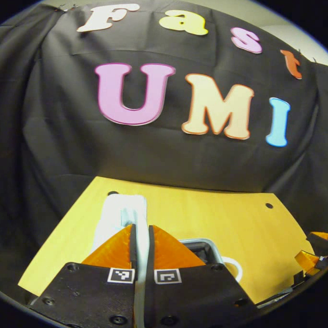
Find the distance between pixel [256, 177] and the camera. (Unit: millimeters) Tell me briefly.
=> Somewhere near 773 millimetres.
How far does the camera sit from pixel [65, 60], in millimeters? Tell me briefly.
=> Roughly 445 millimetres.
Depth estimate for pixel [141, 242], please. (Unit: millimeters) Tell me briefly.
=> 105 millimetres.
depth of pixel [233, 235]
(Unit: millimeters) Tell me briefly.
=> Depth: 510 millimetres.
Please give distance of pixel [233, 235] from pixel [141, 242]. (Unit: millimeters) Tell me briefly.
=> It comes to 560 millimetres.
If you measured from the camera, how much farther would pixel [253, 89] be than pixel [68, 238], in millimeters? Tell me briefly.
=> My estimate is 157 millimetres.
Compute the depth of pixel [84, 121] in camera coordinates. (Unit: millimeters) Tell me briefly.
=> That's 619 millimetres.
